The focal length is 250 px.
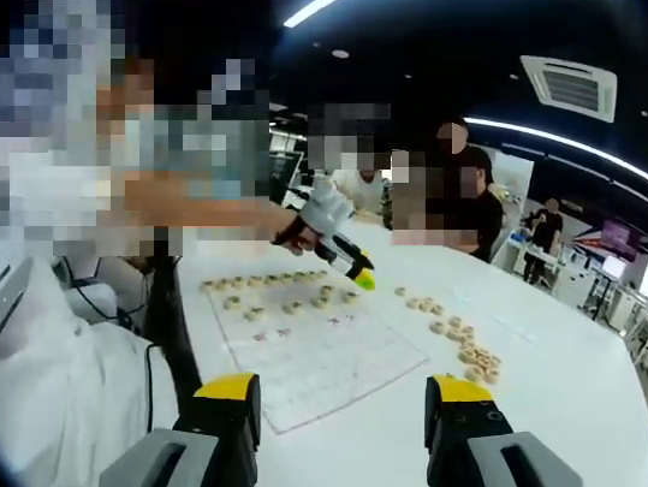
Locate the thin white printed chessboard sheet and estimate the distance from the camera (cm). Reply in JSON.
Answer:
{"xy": [317, 361], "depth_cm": 29.1}

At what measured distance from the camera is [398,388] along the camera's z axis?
26.1cm

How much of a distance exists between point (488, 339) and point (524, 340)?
118mm

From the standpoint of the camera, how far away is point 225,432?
59 millimetres

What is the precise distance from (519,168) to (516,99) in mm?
1376

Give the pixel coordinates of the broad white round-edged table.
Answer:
(583, 420)

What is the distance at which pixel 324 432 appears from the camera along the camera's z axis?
19.2cm

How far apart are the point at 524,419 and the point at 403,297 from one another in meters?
0.353

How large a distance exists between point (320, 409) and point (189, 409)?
0.633ft

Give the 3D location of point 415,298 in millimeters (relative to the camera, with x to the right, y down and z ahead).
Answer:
(196, 118, 511)

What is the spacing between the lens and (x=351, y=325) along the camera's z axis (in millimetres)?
383

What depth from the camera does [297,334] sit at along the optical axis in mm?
336

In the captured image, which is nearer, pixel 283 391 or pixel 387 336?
pixel 283 391

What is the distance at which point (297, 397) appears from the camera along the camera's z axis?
0.756ft

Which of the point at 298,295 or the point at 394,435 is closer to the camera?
the point at 394,435

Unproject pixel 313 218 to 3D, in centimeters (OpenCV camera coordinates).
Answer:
(-1.7, -4.0, 39.9)

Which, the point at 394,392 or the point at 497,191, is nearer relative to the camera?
the point at 394,392

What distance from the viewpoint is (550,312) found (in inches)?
22.25

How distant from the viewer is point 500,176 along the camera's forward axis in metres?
3.394
